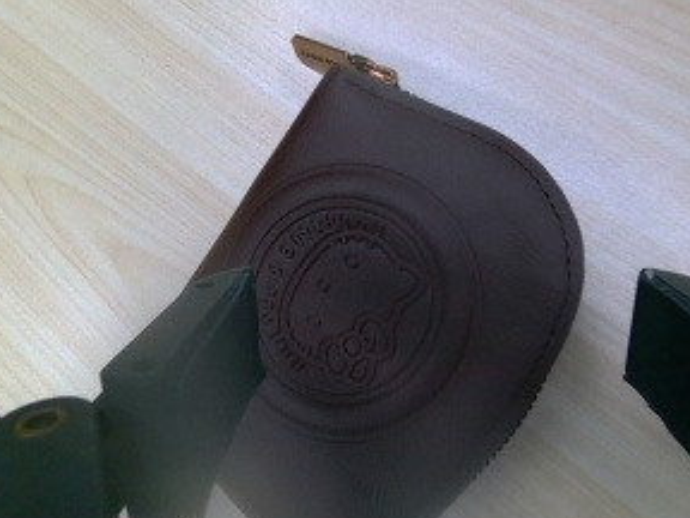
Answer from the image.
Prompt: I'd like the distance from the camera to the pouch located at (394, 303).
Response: 12.0 cm, roughly.

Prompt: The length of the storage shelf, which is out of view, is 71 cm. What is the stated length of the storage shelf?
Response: The stated length of the storage shelf is 71 cm.

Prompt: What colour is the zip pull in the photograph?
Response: The zip pull is gold-coloured.

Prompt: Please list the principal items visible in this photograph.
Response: Zippered case, gripper fingers, wooden-looking surface

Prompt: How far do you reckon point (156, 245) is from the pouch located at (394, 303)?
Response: About 8.9 cm apart.

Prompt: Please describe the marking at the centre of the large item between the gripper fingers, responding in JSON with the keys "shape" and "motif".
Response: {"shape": "concentric circles", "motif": "cartoon cat face with a bow"}

